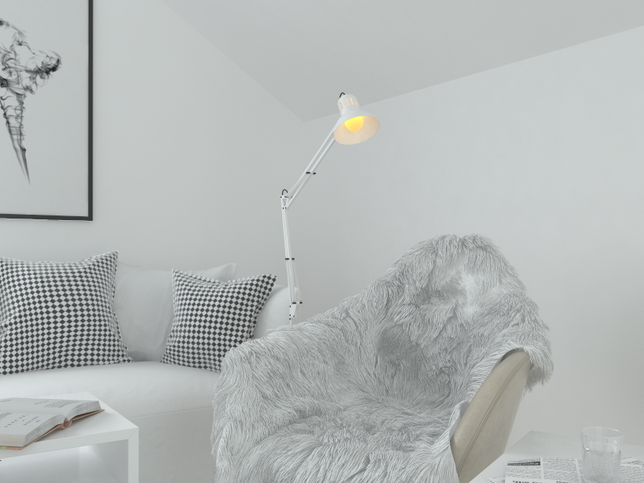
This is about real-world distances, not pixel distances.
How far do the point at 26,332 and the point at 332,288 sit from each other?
1561mm

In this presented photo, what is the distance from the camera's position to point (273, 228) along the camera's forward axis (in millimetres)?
3724

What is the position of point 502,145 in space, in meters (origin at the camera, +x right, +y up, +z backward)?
(0.69, 0.37, -2.59)

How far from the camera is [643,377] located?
2.07 meters

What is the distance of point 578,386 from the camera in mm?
2273

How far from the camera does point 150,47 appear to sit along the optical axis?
11.0ft

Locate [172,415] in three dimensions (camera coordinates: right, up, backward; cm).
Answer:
(-50, -59, -230)

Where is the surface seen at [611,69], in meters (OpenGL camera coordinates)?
(0.94, 0.56, -2.19)

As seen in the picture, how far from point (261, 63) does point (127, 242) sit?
1.12 metres

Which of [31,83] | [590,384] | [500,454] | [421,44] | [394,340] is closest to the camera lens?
[500,454]

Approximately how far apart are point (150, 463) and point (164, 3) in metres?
2.24

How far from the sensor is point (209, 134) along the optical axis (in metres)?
3.53

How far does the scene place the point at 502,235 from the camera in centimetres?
258

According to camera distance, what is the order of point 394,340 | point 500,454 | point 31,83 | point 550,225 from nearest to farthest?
point 500,454 → point 394,340 → point 550,225 → point 31,83

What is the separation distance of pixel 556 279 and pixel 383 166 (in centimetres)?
112

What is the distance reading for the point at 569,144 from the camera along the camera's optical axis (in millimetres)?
2325

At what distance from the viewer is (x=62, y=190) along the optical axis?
3132 mm

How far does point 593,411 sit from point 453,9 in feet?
4.88

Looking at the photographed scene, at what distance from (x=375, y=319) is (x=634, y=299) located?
2.72ft

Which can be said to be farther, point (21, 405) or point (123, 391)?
point (123, 391)

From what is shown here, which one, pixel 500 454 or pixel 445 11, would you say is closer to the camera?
pixel 500 454

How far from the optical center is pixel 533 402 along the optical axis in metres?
2.43

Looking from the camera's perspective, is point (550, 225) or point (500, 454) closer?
point (500, 454)
